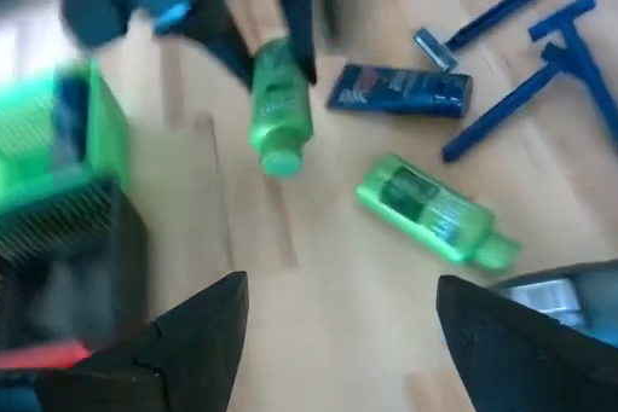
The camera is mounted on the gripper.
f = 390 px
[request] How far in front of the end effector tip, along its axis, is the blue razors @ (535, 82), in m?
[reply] 0.203m
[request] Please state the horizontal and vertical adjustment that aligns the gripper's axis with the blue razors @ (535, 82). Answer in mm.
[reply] 154mm right, 54mm up
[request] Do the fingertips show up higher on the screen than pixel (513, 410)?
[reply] yes
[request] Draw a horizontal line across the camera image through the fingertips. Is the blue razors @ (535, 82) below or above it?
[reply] above
